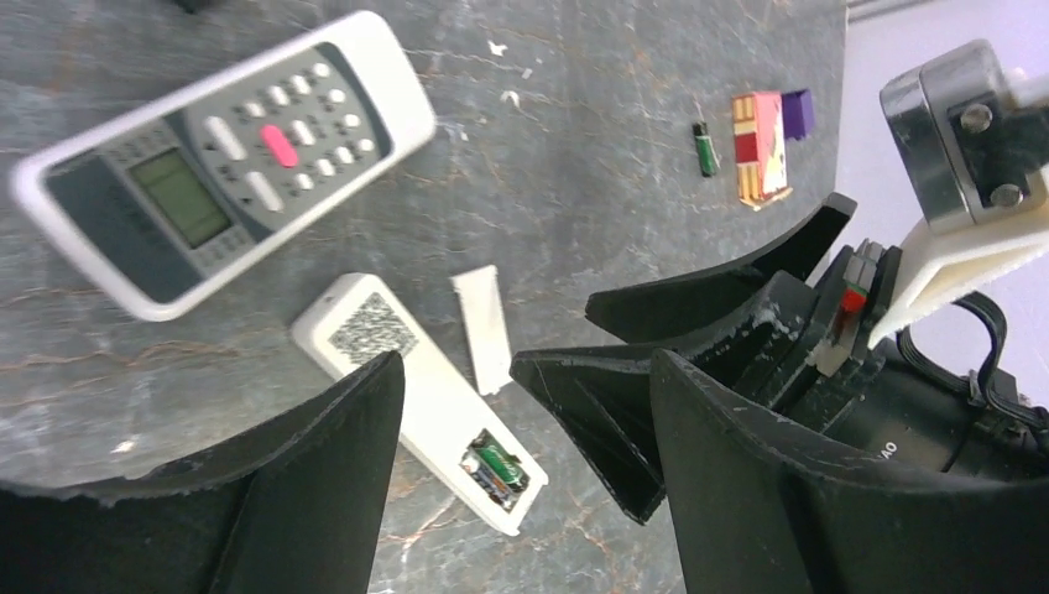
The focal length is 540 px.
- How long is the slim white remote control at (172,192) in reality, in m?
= 0.132
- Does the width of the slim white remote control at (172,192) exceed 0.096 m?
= No.
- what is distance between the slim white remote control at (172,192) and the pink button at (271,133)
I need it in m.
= 0.036
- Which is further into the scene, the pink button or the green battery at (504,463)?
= green battery
